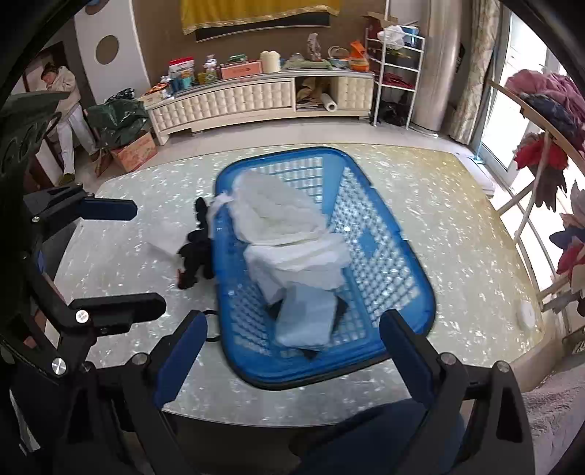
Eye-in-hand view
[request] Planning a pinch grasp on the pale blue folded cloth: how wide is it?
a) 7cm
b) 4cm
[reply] a) 7cm
